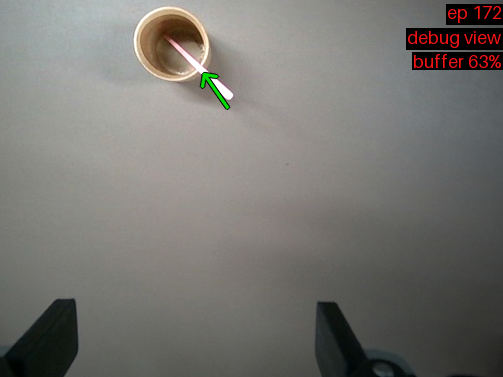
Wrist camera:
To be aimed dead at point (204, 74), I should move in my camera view up.
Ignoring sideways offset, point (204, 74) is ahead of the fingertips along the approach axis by 10.9 inches.
